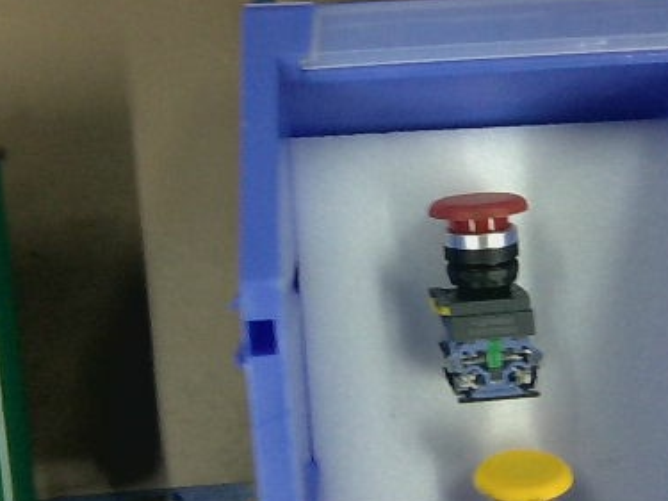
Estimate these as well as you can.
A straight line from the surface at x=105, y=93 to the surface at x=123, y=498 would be 0.18 metres long.
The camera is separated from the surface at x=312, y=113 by 0.34 metres.
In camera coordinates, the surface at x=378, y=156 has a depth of 0.36 metres.
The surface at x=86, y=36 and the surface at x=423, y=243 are 0.17 metres apart.
